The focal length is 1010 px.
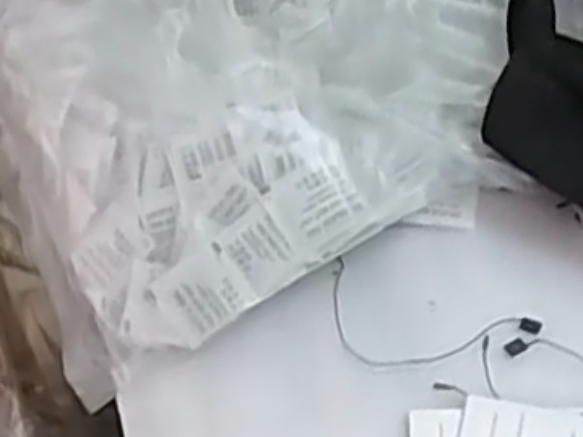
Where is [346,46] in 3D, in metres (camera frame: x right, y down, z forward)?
(0.034, -0.106, 0.635)

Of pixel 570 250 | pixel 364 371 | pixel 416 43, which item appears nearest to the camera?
pixel 364 371

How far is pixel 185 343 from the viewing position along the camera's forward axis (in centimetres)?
52.6

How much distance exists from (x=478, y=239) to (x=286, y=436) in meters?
0.174

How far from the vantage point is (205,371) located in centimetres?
51.6

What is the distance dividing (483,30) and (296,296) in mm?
223

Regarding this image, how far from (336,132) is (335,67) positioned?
74mm

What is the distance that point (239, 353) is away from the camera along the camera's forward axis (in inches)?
20.52

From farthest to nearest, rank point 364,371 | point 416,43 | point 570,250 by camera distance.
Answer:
point 416,43, point 570,250, point 364,371

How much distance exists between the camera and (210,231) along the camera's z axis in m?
0.531

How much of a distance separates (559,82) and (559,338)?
0.154 meters

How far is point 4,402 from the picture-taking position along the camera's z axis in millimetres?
739

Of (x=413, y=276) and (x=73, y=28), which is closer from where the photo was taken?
(x=413, y=276)

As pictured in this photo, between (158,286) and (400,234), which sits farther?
(400,234)

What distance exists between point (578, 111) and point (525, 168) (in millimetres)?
43

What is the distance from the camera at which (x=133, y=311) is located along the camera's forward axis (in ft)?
1.726

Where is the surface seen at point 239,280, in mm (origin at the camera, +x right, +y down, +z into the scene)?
(-27, 32, 528)

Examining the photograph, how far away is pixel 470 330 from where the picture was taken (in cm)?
52.4

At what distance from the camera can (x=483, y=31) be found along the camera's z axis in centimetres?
64.8

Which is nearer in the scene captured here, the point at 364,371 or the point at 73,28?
the point at 364,371

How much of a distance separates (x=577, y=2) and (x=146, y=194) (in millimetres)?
319

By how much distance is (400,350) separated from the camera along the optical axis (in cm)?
51.7

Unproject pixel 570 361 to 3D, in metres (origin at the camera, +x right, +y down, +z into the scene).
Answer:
(0.139, 0.071, 0.503)
